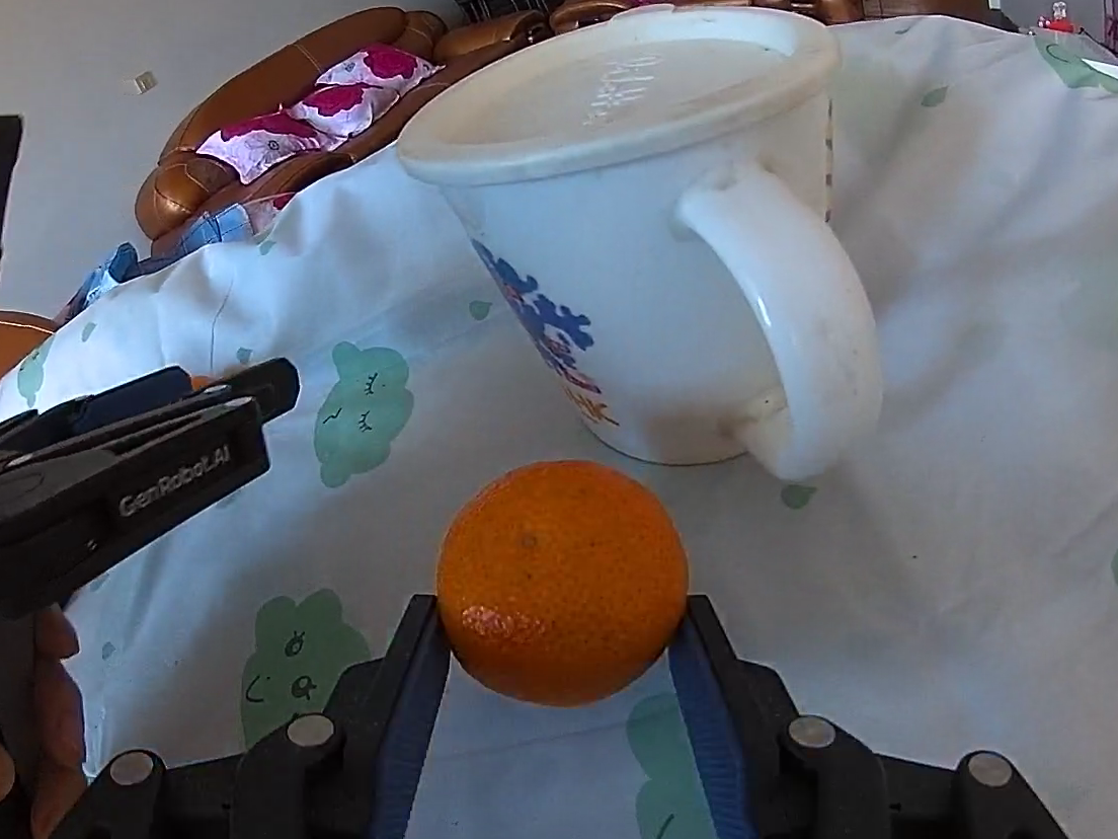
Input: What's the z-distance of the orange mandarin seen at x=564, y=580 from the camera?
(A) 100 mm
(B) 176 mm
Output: A
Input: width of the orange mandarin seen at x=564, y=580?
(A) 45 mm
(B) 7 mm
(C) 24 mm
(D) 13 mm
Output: A
